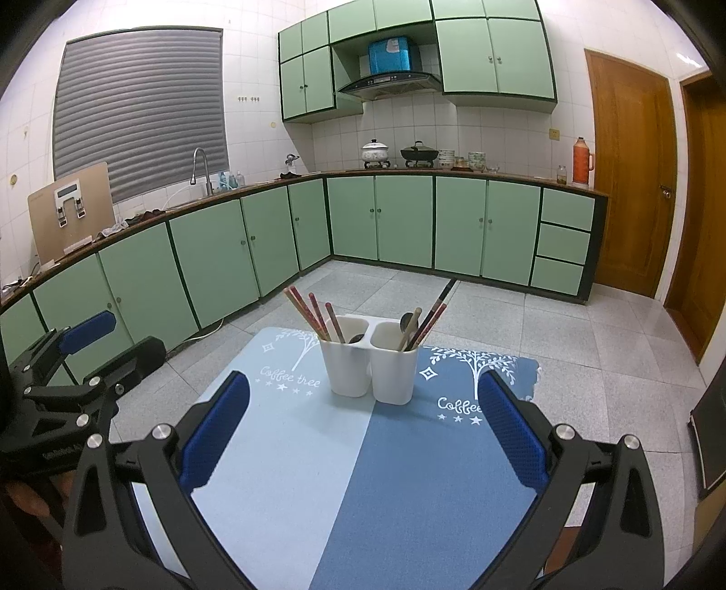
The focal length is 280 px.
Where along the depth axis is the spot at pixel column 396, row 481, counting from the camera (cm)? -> Its depth is about 30.9 centimetres.
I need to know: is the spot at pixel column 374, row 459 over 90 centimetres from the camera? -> No.
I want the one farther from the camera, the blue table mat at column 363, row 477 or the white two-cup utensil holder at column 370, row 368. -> The white two-cup utensil holder is the more distant one.
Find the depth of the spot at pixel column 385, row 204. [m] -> Its depth is about 2.001 metres.
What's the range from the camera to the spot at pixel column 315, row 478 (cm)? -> It's 31.8 centimetres away.
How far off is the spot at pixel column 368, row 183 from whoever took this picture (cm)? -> Estimated at 199.0 centimetres.
